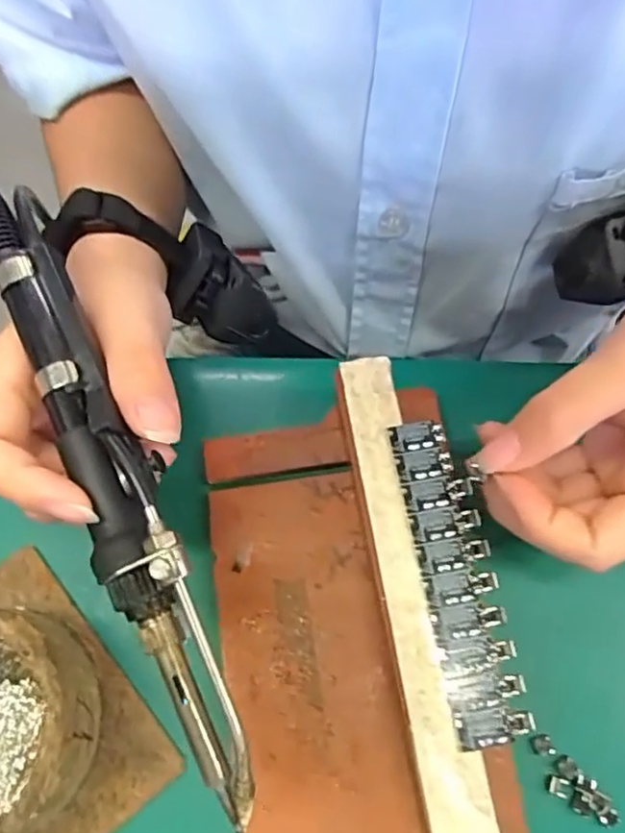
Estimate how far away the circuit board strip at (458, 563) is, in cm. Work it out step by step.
Edge pixels: (415, 423), (498, 744)
True span ≈ 11.0 cm
Apparent span = √((498 − 415)² + (744 − 423)²) = 332 px
Focal length ≈ 610 px
Distance from the camera = focal length × true span / apparent span = 610 × 11.0 / 332 = 20.2 cm
